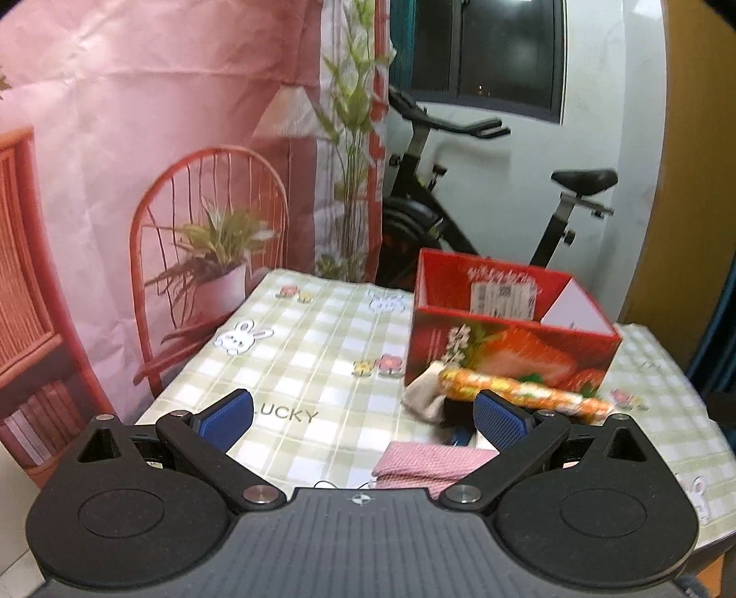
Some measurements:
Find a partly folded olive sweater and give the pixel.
There isn't a partly folded olive sweater in this view.
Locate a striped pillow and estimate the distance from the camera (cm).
I'd need a view that shows the striped pillow, and this one doesn't.
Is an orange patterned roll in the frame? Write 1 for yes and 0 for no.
1
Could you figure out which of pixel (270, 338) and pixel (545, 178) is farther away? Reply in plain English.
Pixel (545, 178) sits farther back.
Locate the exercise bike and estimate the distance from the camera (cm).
(439, 209), 121.9 cm
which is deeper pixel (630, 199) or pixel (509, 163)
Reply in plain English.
Pixel (509, 163), by depth.
